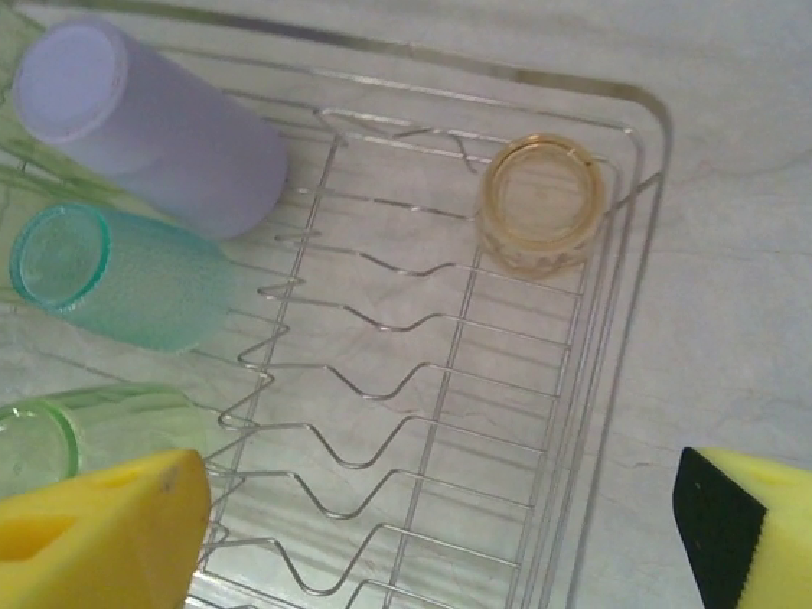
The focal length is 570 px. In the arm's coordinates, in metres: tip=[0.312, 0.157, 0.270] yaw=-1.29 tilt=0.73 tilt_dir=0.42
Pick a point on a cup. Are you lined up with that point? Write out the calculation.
Cup: pixel (137, 280)
Where the gripper would land if lowered vertically: (493, 433)
Gap right in the image ≈ -0.171 m
Gap up in the image ≈ 0.076 m
Image right, in the arm's axes = (cos(yaw), sin(yaw)) = (cos(-1.29), sin(-1.29)) = (0.277, -0.961)
Image up, in the arm's axes = (-sin(yaw), cos(yaw)) = (0.961, 0.277)
Move = gap right × image right + gap up × image up = -0.171 × (0.277, -0.961) + 0.076 × (0.961, 0.277) = (0.026, 0.185) m
New position = tip + move = (0.312, 0.157) + (0.026, 0.185) = (0.338, 0.342) m
Length of the move = √(0.026² + 0.185²) = 0.187 m
Lined up (within 0.02 m)? 0.187 ≥ 0.02, so no
